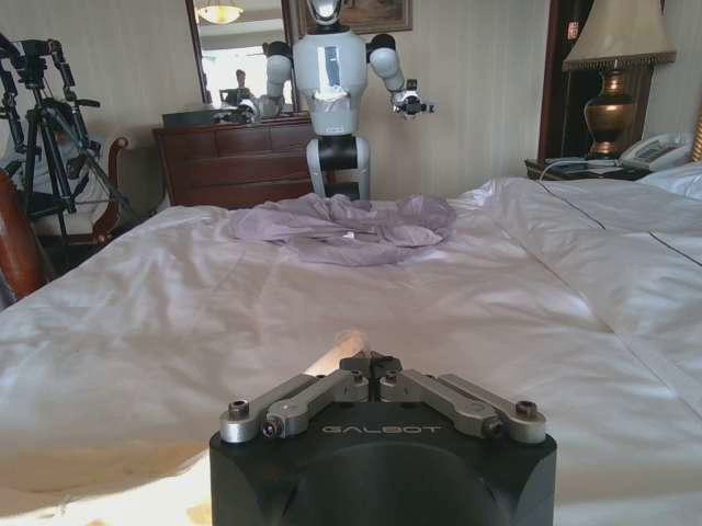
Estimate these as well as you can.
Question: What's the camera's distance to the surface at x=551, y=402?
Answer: 0.458 m

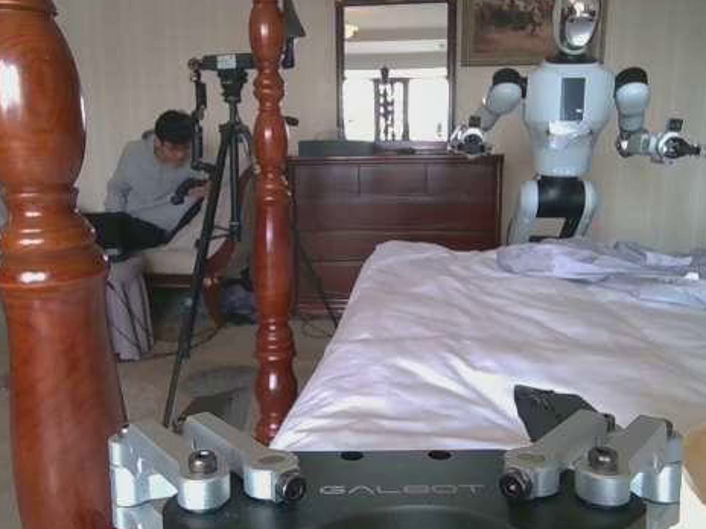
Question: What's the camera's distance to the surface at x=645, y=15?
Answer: 3.359 m

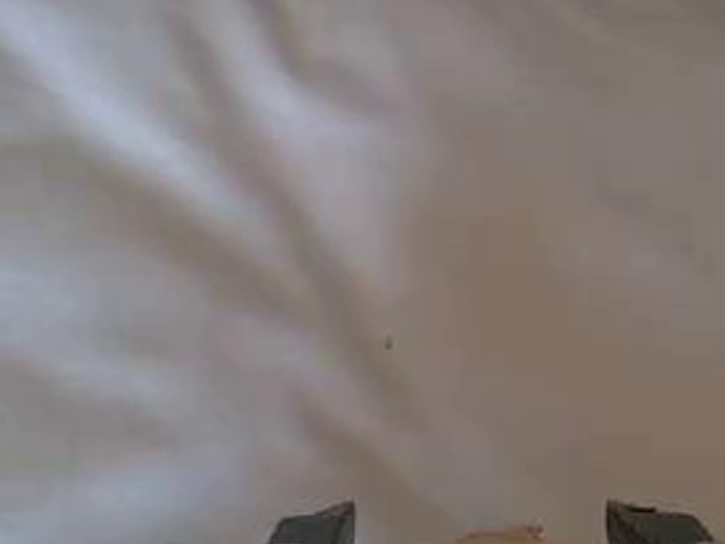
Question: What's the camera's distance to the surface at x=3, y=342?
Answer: 0.232 m

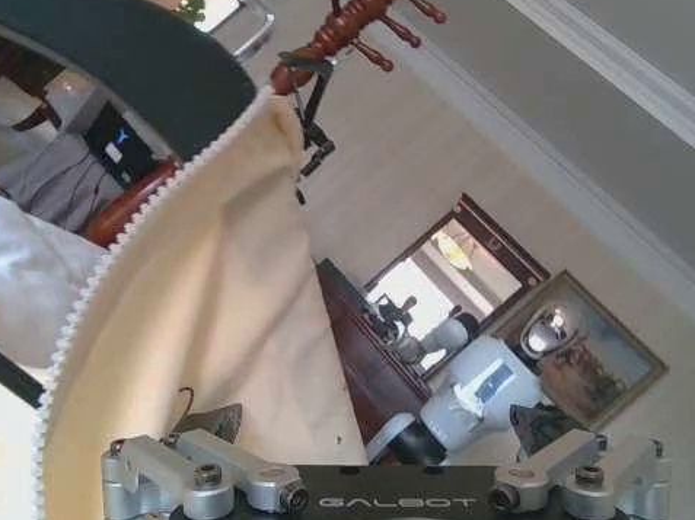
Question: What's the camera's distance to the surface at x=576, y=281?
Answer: 3.410 m

